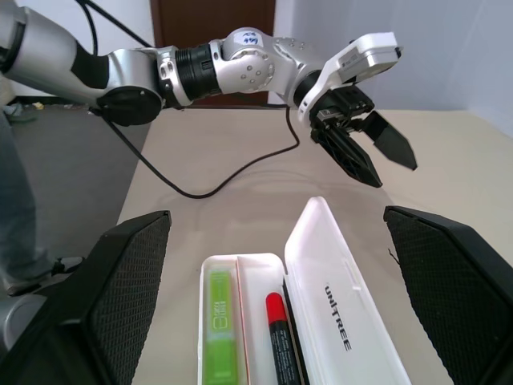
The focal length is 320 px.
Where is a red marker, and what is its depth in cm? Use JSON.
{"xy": [285, 364], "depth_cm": 24.4}
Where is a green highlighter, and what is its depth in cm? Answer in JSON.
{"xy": [220, 350], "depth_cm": 25.8}
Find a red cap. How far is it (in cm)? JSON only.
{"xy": [273, 301], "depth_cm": 28.8}
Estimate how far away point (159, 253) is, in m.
0.09
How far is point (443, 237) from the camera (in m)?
0.07
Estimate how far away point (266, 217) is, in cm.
40.4
